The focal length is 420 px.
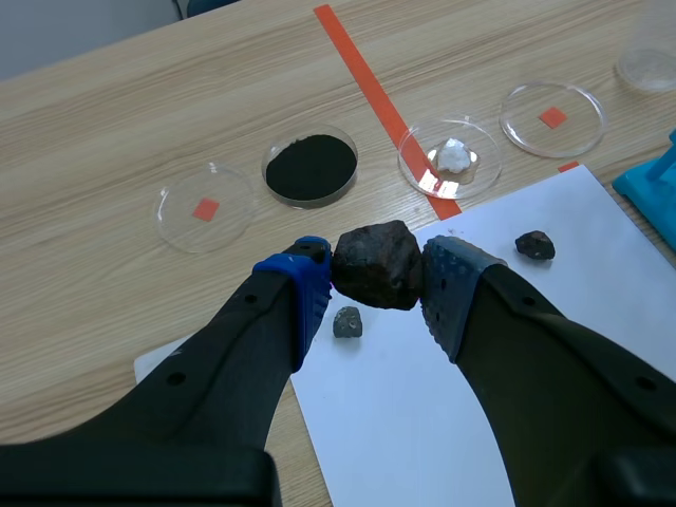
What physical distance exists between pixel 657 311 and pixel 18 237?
53.6 cm

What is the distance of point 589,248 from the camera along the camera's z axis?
322mm

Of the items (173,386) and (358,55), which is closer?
(173,386)

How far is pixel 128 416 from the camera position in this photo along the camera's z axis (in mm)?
68

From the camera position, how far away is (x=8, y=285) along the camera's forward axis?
1.172 ft

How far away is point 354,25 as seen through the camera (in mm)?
468

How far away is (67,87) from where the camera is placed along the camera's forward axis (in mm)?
467

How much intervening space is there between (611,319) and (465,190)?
0.148 metres

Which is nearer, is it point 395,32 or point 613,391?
point 613,391

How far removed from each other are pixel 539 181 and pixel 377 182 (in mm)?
138

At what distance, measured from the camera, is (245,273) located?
341mm

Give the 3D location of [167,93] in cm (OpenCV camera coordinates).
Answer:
(-18.9, -18.2, 44.8)

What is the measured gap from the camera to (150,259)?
14.01 inches

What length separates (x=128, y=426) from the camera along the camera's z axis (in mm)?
66

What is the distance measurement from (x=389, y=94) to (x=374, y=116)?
33mm

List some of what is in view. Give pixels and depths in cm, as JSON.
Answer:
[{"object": "dark mineral", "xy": [376, 254], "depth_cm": 13.0}]

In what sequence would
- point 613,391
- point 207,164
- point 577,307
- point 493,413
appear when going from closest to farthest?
point 613,391
point 493,413
point 577,307
point 207,164

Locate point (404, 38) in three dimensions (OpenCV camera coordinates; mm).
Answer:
(68, -244, 451)
